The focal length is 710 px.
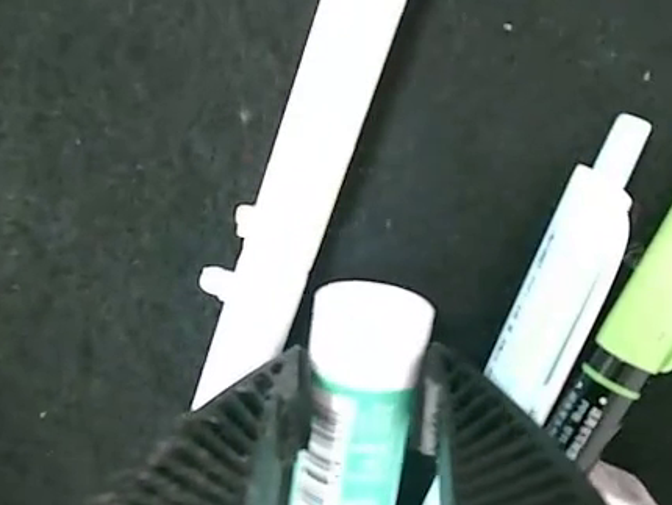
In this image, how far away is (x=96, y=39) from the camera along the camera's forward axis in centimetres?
12.3

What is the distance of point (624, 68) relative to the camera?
0.119 m

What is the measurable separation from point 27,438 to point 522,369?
0.327ft

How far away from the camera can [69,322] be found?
13.8 cm

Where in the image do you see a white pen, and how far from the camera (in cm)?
(324, 147), 12.3 cm

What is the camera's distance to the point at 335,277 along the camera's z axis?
13.3 cm

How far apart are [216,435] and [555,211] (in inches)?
2.77

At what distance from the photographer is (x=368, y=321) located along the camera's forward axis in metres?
0.120

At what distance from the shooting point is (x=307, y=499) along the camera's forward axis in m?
0.127

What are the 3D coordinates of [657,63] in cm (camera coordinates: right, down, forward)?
(5.4, -3.2, 11.8)

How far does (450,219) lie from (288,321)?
0.118ft

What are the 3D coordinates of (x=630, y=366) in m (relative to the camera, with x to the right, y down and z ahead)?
(0.052, 0.020, 0.123)

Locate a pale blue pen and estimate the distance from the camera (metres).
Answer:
(574,290), 0.121 metres

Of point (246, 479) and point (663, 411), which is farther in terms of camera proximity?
point (663, 411)

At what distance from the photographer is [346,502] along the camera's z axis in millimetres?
125

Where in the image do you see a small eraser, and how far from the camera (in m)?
(629, 499), 0.131 m

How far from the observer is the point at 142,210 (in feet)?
0.429

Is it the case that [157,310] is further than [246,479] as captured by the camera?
Yes

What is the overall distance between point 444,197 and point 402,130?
14 millimetres

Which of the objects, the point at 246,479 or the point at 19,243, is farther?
the point at 19,243
